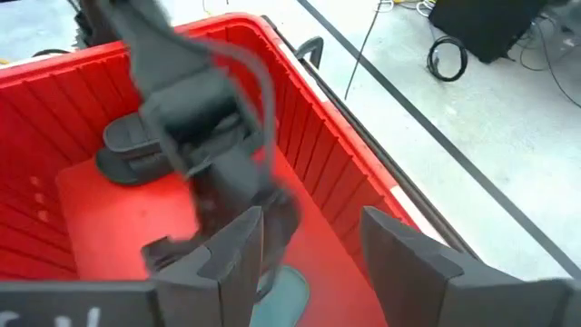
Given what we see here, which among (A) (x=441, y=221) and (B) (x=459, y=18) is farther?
(B) (x=459, y=18)

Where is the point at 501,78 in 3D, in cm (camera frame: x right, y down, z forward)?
(150.7, -60.8, 204.9)

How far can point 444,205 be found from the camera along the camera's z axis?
1.529 meters

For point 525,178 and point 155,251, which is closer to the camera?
point 155,251

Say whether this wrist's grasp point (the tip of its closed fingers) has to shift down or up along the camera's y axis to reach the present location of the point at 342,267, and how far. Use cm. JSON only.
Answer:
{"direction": "down", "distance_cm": 15.2}

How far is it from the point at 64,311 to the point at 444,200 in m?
1.746

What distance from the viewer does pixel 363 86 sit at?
1.899m

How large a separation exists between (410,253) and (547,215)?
2029mm

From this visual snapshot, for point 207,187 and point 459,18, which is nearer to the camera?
point 207,187

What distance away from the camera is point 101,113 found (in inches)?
18.25

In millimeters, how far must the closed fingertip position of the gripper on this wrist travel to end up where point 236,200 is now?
125

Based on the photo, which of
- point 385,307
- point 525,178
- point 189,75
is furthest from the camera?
point 525,178

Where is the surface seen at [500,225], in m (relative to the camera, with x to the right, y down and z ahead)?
(1.099, 0.313, 1.501)

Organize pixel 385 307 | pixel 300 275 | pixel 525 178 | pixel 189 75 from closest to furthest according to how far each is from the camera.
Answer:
1. pixel 385 307
2. pixel 189 75
3. pixel 300 275
4. pixel 525 178

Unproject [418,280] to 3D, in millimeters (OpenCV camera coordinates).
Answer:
(31, 27, 69)

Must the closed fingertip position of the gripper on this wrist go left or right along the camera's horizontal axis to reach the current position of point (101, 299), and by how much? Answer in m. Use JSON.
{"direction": "left", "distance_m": 0.032}

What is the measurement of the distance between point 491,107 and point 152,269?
2.231 m

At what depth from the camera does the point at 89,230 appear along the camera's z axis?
0.474 m

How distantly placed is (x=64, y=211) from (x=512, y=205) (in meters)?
1.917

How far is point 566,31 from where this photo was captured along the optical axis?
2119 millimetres

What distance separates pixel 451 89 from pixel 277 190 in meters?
2.105

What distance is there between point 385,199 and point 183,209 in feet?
1.101

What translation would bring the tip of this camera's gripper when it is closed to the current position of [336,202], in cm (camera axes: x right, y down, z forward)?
(6.6, 4.0, 35.3)

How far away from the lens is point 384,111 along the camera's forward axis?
181.3 cm

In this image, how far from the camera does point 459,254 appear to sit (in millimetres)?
68

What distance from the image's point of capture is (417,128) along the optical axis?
1765 mm

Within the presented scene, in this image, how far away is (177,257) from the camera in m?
0.301
